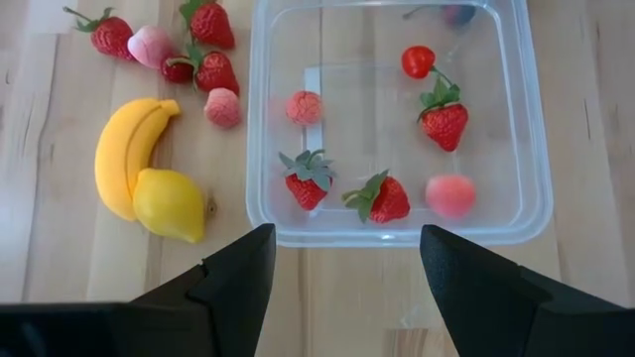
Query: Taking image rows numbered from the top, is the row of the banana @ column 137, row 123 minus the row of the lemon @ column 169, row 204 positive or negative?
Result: negative
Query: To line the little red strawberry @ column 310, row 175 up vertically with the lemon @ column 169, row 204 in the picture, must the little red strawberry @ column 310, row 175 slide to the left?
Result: yes
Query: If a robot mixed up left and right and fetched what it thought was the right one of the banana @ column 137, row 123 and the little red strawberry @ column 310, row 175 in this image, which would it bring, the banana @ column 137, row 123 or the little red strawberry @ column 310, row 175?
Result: the banana
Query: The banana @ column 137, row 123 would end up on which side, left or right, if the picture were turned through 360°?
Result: left
